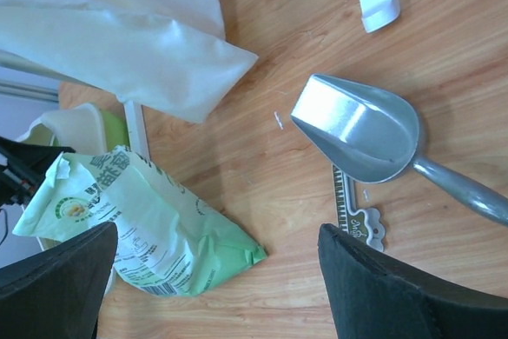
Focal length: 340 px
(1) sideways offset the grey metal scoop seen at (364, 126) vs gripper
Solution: Right 14 cm
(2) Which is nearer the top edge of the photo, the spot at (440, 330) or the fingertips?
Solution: The fingertips
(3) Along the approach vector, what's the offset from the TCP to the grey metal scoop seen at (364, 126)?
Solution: 18 cm
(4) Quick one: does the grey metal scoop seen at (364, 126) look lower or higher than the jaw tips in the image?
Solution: Higher
